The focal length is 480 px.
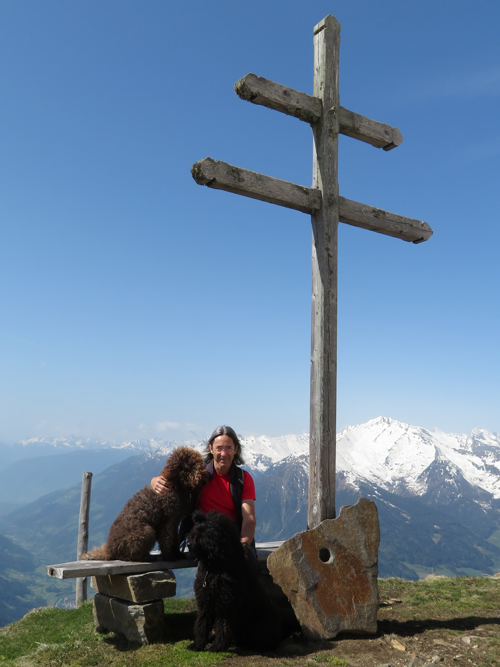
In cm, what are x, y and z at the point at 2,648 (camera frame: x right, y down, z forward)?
(-306, 391, 594)

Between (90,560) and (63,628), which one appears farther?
(63,628)

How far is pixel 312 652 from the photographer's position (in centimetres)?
482

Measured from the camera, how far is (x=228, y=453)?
580 cm

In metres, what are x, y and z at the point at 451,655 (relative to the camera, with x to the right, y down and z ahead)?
(2.05, 3.26, 4.86)

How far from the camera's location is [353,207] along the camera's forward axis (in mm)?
6492

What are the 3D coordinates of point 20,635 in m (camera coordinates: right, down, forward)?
(-3.20, 4.21, 6.70)

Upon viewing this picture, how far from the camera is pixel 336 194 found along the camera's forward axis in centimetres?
634

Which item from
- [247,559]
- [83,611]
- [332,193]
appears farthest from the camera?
[83,611]

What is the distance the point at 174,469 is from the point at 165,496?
1.11 ft

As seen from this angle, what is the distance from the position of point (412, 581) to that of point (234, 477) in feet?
18.2

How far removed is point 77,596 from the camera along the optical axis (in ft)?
35.4

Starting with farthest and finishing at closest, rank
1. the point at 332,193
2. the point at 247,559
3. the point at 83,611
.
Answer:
1. the point at 83,611
2. the point at 332,193
3. the point at 247,559

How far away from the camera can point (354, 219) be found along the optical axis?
21.3ft

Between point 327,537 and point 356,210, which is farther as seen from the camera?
point 356,210

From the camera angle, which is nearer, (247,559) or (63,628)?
(247,559)

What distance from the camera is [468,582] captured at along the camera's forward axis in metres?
8.43

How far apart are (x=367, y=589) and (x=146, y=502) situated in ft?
8.91

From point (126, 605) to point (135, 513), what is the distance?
39.9 inches

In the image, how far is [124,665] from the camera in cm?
467

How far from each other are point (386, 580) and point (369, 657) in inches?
168

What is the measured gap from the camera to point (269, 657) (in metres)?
4.66

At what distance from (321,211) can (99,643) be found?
19.1 feet
